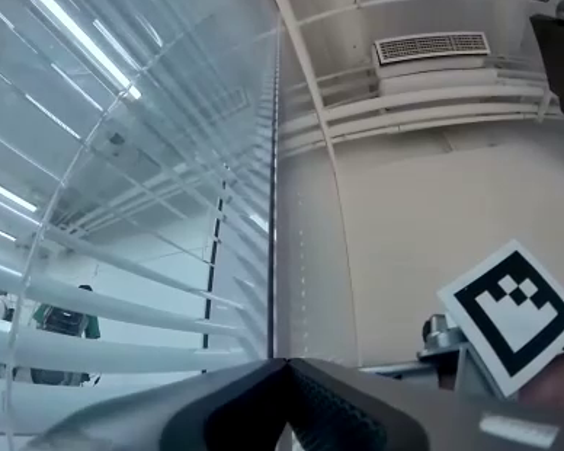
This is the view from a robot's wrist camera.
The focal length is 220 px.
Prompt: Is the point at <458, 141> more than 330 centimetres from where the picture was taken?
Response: No.

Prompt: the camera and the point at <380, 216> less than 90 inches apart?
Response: Yes.

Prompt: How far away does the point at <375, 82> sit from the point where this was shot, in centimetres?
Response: About 178 centimetres.

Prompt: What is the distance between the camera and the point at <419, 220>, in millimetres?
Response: About 1575 millimetres.

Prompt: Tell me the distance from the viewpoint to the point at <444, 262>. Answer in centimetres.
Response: About 136 centimetres.

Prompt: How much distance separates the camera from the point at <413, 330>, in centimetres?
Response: About 123 centimetres.

